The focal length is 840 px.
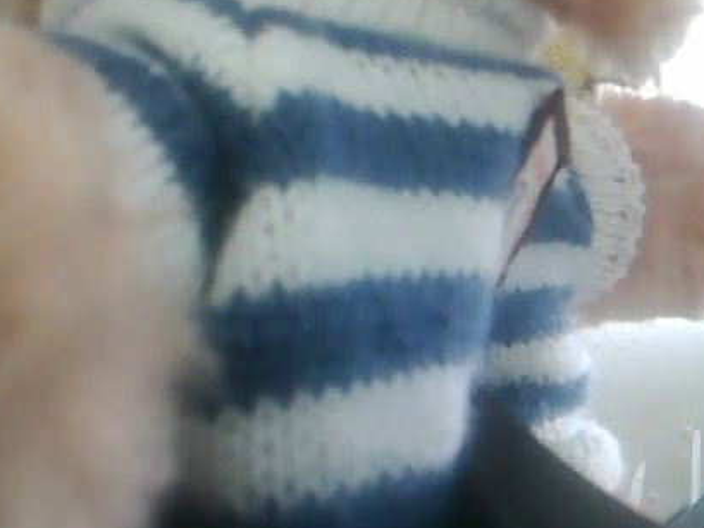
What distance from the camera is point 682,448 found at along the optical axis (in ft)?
1.980

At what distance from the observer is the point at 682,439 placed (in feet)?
1.980

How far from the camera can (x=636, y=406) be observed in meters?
0.528

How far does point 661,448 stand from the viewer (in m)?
0.567

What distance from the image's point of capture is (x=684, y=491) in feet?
1.983
